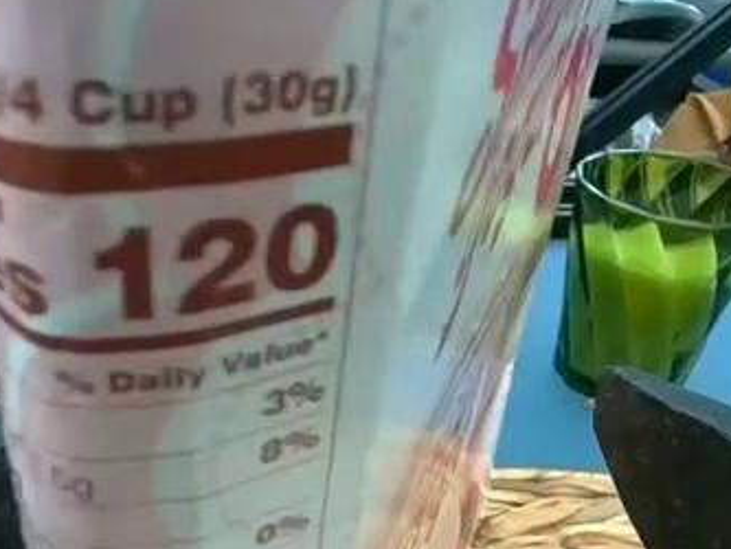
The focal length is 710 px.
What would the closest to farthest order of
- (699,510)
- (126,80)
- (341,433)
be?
1. (126,80)
2. (341,433)
3. (699,510)

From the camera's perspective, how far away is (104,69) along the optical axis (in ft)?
0.120

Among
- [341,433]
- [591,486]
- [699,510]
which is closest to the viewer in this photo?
[341,433]

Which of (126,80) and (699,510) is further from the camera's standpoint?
(699,510)

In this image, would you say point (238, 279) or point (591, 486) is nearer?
point (238, 279)

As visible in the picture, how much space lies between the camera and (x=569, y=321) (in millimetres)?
379

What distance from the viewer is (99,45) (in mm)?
36

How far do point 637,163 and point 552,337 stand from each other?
0.107 metres

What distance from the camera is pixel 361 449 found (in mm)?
61

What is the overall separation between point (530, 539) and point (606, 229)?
145 mm

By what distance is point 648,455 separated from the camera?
9.7 cm

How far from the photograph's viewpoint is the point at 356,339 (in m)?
0.055

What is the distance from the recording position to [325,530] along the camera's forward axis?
0.062 meters

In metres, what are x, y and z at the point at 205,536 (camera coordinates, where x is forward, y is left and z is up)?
(0.053, 0.012, -0.020)

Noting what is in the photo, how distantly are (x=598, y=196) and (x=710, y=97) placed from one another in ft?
3.425

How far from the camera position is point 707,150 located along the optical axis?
1206 mm

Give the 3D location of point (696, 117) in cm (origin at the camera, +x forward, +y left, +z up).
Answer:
(124.6, -54.8, 26.1)

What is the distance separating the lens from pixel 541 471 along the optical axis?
12.70 inches

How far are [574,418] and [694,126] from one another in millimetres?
1032

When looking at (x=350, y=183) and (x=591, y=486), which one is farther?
(x=591, y=486)

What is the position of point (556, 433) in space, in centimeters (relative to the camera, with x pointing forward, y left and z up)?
(35.5, -9.2, -7.7)

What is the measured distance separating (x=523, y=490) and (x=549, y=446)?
42 millimetres
